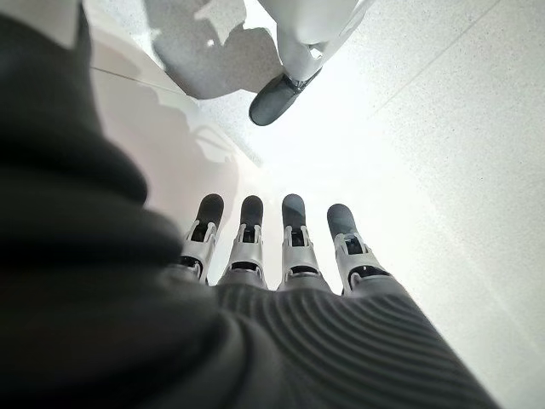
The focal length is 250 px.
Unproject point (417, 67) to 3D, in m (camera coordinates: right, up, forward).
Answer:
(0.329, 0.275, 0.497)

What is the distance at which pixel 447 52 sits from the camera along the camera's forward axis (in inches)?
19.20

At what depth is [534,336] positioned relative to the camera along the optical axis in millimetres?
697

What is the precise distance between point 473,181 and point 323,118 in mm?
374

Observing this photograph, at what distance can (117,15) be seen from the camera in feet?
1.554

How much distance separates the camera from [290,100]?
497mm

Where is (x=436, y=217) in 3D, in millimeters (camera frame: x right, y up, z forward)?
(436, -25, 594)

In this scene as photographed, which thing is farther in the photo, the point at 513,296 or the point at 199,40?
the point at 513,296

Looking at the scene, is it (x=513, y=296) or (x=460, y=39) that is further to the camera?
(x=513, y=296)

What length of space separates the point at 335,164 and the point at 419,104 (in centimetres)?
20.3

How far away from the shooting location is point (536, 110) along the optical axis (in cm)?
51.7

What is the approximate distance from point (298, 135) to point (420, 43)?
0.285 m

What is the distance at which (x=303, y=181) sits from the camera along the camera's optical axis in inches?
22.48

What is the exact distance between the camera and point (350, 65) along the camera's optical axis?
49.7 cm

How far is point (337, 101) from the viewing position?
518 mm

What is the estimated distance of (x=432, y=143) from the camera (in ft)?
1.779

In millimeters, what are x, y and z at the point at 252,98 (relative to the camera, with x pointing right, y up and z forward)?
(3, 222, 515)

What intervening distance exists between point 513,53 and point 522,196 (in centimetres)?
31.5

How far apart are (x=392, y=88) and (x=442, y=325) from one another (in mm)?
637

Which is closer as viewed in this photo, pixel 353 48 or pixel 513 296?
pixel 353 48

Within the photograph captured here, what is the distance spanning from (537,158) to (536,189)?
0.242ft
